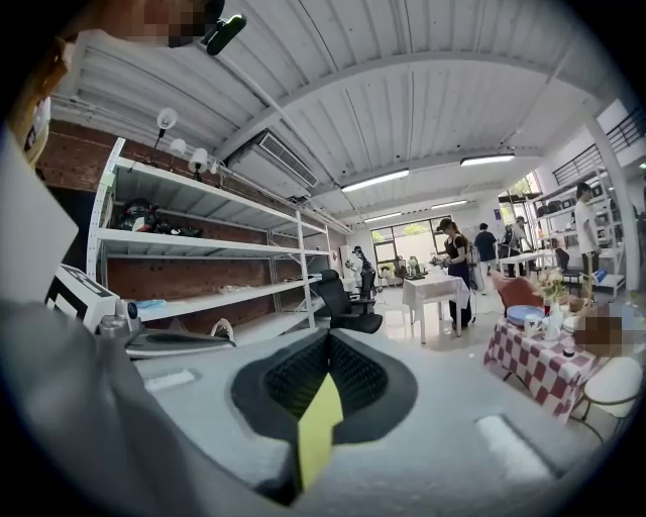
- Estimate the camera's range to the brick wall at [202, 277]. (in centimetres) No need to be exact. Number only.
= 139
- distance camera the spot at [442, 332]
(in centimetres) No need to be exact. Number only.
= 178
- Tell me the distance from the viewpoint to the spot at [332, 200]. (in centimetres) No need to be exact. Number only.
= 417
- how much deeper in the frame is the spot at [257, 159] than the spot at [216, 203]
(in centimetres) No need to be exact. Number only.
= 44
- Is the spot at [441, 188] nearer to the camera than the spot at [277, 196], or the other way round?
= spot at [277, 196]
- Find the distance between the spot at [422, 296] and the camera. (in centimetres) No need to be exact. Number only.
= 169
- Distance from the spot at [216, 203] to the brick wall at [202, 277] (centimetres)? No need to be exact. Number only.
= 81
